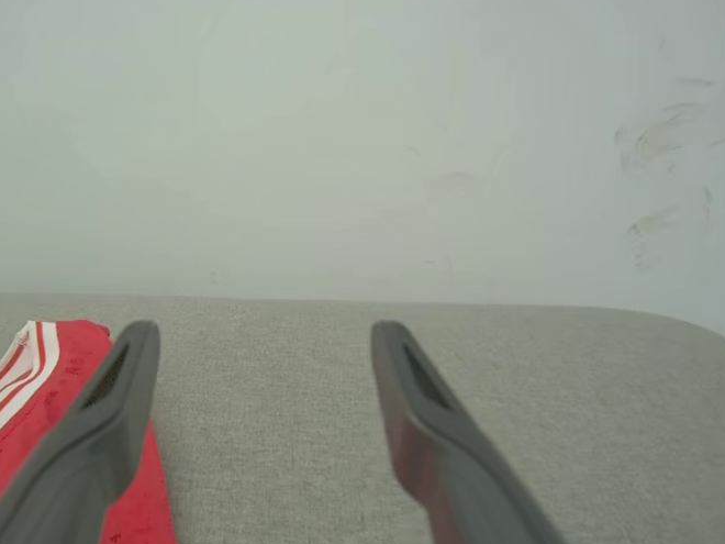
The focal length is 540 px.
Looking at the point at (x=704, y=307) and the point at (x=649, y=26), what sits nearer the lens is the point at (x=649, y=26).
The estimated depth of the point at (x=230, y=453) from the camera is 28.0 cm.
In camera coordinates, the point at (x=199, y=289) has a depth of 61.4 cm.
The estimated distance from the point at (x=704, y=307) to the point at (x=348, y=273) is 40.2 cm.
The distance from the camera to the point at (x=138, y=76) exceeds that to the point at (x=238, y=524) by 27.2 cm.
The vector from the point at (x=138, y=76) to the point at (x=199, y=289) has a length of 24.0 cm.
Relative to the camera, the point at (x=348, y=273) sits at a depth of 62.1 cm.
The point at (x=649, y=26) and the point at (x=238, y=524) are 55.2 cm apart.
